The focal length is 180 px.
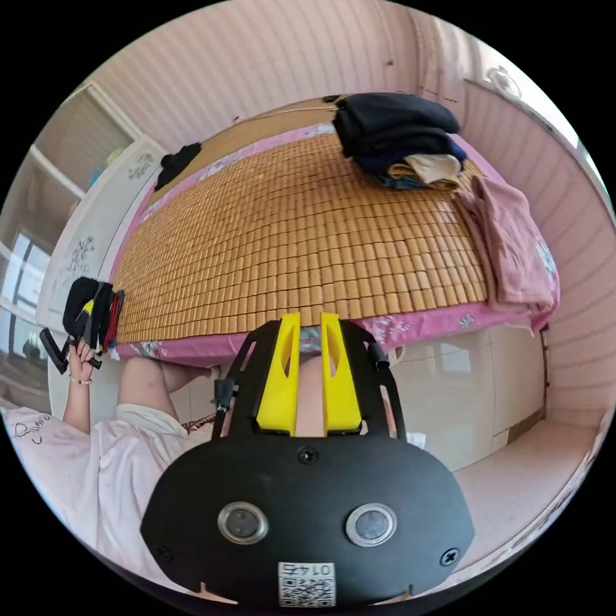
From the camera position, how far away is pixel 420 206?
352 millimetres

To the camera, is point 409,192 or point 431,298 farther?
point 409,192

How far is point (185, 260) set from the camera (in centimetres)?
51.0

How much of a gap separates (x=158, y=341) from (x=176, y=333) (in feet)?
0.374

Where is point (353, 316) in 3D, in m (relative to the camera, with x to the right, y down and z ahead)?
(0.080, 0.002, 0.329)

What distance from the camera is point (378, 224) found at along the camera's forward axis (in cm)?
36.8

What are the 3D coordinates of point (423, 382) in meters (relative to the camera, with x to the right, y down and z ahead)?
(0.511, 0.305, 0.688)

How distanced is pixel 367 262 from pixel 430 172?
0.293 meters

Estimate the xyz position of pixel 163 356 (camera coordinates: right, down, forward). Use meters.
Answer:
(-0.505, 0.142, 0.488)

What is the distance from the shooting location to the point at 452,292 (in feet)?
0.944

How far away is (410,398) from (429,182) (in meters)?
0.812

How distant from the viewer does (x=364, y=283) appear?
0.342 metres

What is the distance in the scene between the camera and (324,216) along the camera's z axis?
41.0cm

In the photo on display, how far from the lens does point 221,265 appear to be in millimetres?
453

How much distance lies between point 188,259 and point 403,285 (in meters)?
0.627

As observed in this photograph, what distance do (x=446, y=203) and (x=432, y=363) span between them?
65.8 cm

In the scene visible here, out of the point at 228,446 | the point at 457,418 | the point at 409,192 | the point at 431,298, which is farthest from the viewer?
the point at 457,418

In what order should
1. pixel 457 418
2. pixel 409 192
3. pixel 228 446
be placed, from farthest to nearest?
pixel 457 418 > pixel 409 192 > pixel 228 446

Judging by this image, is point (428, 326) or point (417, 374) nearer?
point (428, 326)

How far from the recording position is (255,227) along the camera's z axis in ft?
1.502

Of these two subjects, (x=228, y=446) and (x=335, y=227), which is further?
(x=335, y=227)

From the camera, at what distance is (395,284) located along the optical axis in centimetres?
32.4

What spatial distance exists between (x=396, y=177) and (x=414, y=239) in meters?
0.174
